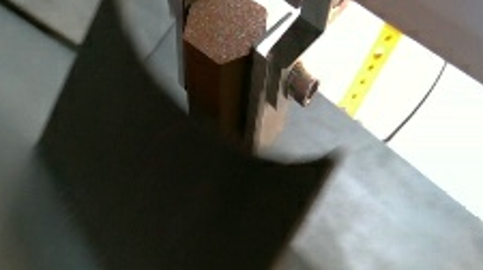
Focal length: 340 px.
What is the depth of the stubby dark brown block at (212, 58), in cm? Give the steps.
Real span ≈ 2.4 cm
Opposite edges: (184, 53), (250, 67)
Apparent span = sqrt((250 - 184)^2 + (67 - 53)^2) = 67 px
Depth = focal length * real span / apparent span = 340 * 2.4 / 67 = 12.2 cm
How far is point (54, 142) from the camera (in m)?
0.158
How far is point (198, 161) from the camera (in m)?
0.115
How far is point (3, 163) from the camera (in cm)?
13.4
